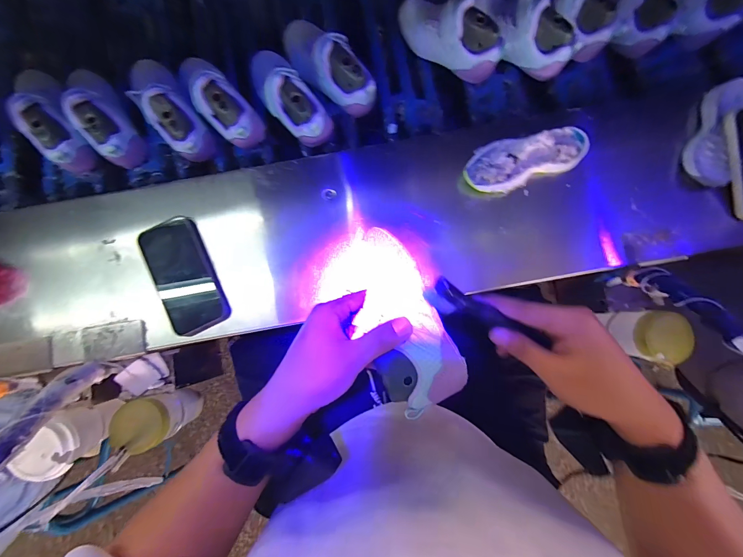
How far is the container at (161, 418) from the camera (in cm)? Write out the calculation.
Edges: (109, 443), (200, 394)
Actual span parallel to the image plane ≈ 17.1 cm
Span in the image = √((200 − 109)² + (443 − 394)²) = 103 px
Focal length ≈ 320 px
Depth = focal length × actual span / span in the image = 320 × 17.1 / 103 = 53.1 cm
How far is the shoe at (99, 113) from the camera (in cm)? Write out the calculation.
Edges: (70, 73), (134, 168)
Actual span parallel to the image plane ≈ 17.3 cm
Span in the image = √((134 − 70)² + (168 − 73)²) = 115 px
Depth = focal length × actual span / span in the image = 320 × 17.3 / 115 = 48.1 cm
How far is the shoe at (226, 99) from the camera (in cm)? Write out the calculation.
Edges: (183, 62), (257, 145)
Actual span parallel to the image plane ≈ 16.4 cm
Span in the image = √((257 − 183)² + (145 − 62)²) = 111 px
Depth = focal length × actual span / span in the image = 320 × 16.4 / 111 = 47.3 cm
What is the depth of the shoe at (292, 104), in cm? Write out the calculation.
Edges: (254, 54), (324, 143)
Actual span parallel to the image plane ≈ 16.6 cm
Span in the image = √((324 − 254)² + (143 − 54)²) = 113 px
Depth = focal length × actual span / span in the image = 320 × 16.6 / 113 = 47.0 cm
